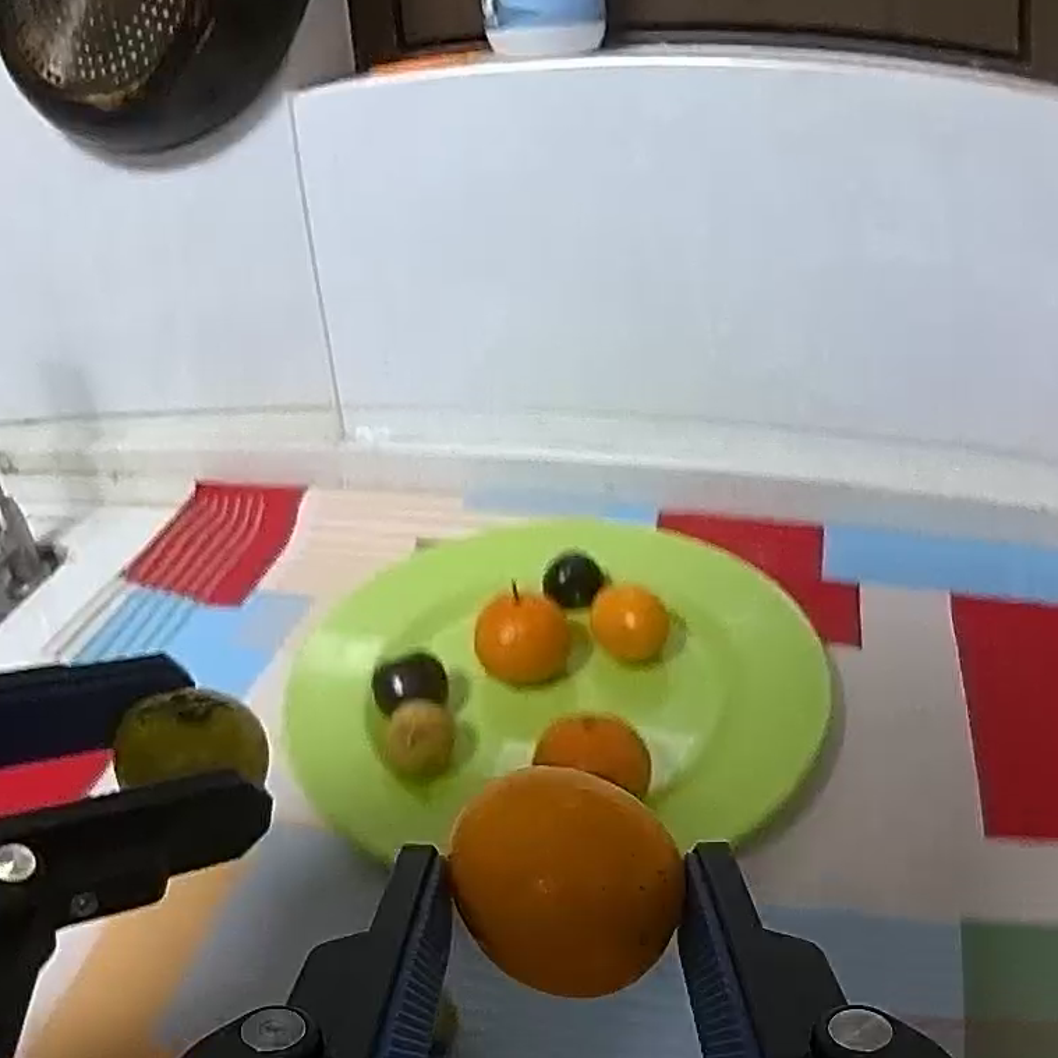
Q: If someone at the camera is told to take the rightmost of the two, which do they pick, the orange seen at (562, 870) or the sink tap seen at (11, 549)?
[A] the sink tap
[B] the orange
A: [B] the orange
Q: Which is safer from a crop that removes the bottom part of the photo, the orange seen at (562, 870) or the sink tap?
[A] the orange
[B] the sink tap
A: [B] the sink tap
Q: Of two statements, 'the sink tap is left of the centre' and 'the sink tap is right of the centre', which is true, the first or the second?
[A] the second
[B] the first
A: [B] the first
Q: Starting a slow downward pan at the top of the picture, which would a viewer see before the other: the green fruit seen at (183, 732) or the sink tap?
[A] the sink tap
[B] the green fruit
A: [A] the sink tap
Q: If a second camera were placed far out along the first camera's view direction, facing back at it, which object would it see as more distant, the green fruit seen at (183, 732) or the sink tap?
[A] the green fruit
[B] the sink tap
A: [A] the green fruit
